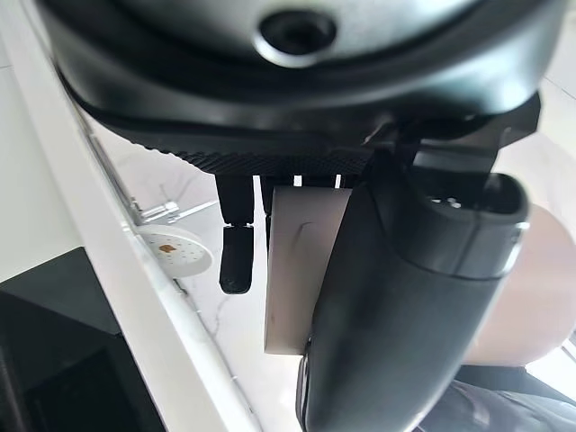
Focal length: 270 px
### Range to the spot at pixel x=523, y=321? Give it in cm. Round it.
Approx. 10 cm.

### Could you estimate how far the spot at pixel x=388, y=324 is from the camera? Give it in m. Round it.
Approx. 0.06 m.

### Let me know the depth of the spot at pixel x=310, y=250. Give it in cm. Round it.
Approx. 10 cm.

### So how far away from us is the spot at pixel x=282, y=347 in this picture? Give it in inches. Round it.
Approx. 4 in.

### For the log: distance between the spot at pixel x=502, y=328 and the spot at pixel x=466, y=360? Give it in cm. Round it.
Approx. 2 cm.

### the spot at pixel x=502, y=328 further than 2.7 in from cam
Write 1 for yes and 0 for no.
1

